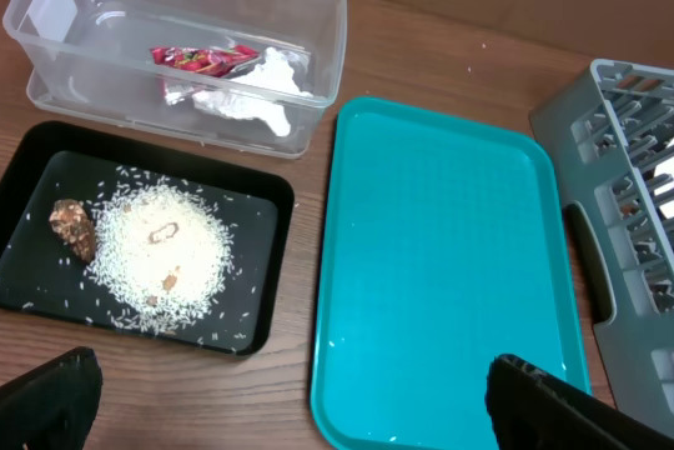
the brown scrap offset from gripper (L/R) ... left by 20.8 centimetres
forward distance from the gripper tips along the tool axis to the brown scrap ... 26.7 centimetres
